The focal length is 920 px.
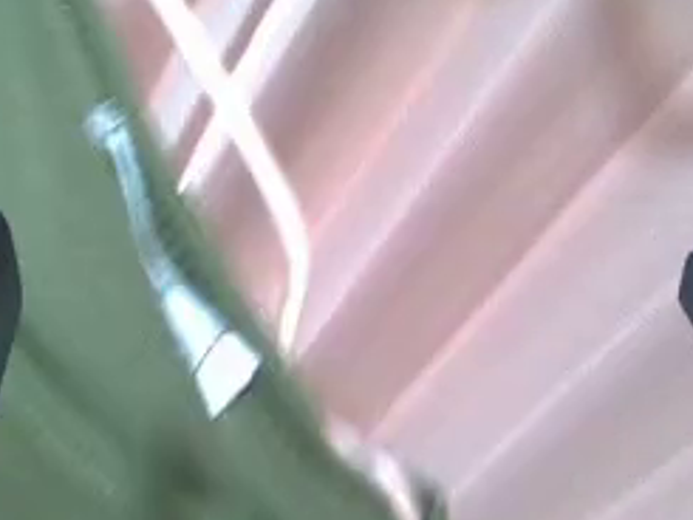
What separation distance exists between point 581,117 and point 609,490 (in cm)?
29.8

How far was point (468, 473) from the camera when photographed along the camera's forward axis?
0.804 metres

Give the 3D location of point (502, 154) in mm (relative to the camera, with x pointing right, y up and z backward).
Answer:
(114, 78, -693)

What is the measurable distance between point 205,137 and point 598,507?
46.0cm

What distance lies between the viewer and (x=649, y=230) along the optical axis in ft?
2.145

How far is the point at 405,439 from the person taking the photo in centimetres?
83.3

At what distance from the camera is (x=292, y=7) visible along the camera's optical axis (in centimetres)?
72.3

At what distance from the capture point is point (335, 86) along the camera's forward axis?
709 millimetres

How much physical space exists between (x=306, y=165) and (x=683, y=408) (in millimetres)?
347

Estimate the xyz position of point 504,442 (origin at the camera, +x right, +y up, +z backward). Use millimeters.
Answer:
(131, -154, -775)

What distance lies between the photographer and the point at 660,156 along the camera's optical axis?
633 millimetres

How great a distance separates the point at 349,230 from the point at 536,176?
0.172 metres

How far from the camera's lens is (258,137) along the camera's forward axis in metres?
0.772

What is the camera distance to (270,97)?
0.752 metres

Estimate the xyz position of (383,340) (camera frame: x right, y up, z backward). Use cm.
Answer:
(3.1, -7.1, -80.6)

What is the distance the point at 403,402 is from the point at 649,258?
0.855 ft

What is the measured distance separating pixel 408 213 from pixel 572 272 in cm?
13.8

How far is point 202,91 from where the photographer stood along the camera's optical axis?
81.7 centimetres
